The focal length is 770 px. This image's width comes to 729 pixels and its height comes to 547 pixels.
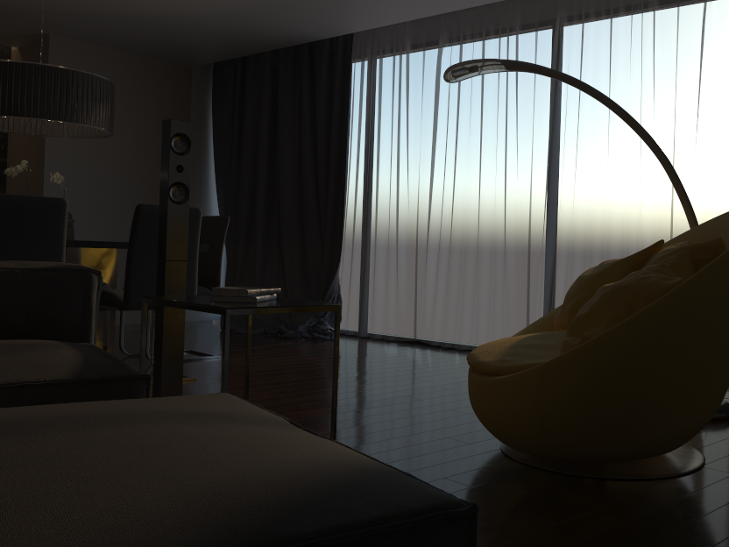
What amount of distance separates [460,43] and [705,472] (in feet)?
13.7

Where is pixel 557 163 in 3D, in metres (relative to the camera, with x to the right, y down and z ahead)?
(1.38, -0.79, 5.38)

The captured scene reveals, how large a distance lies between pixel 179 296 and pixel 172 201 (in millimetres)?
504

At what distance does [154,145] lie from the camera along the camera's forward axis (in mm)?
7612

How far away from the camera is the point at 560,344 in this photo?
2.75 meters

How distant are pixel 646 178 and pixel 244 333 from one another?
3.70 m

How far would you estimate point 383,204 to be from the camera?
6593 mm

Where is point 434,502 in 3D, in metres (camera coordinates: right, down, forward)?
(0.10, 0.34, 1.16)

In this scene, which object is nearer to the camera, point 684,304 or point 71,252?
point 684,304

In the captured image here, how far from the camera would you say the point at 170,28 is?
6.47m

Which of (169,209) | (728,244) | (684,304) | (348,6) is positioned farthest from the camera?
(348,6)

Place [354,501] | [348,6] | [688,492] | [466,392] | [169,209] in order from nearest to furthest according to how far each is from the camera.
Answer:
[354,501]
[688,492]
[169,209]
[466,392]
[348,6]

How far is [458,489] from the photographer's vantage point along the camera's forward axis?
249 cm

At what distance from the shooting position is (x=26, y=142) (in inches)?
287

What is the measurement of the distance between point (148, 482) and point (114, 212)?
659 centimetres

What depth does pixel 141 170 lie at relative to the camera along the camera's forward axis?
7.53 meters

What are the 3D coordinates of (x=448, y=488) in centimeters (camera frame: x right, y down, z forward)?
(27, 69, 250)

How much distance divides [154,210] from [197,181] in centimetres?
376

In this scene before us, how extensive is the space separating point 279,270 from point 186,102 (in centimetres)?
199

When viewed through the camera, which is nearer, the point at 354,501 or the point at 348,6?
the point at 354,501

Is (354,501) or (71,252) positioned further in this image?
(71,252)

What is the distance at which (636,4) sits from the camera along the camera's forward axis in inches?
194

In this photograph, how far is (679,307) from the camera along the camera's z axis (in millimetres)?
2196
